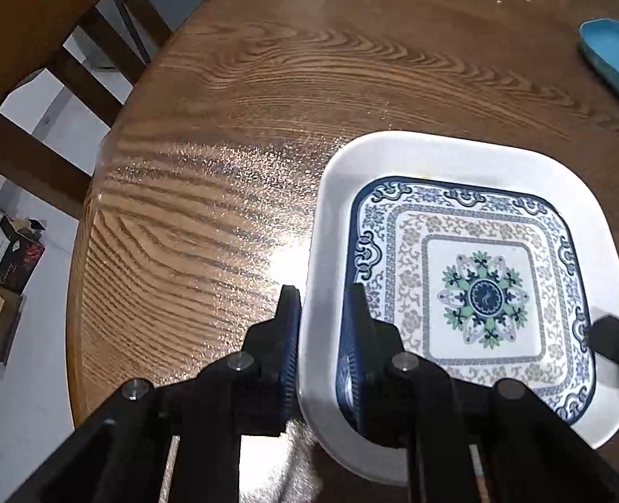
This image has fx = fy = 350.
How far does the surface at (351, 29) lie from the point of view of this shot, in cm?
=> roughly 22.8 cm
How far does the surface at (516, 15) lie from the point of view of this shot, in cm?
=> roughly 23.2 cm
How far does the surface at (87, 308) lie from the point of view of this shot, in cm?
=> roughly 17.2 cm
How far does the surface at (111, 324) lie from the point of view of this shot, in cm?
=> roughly 16.8 cm
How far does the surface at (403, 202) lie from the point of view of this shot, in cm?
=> roughly 15.0 cm
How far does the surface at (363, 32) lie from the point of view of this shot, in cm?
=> roughly 22.6 cm
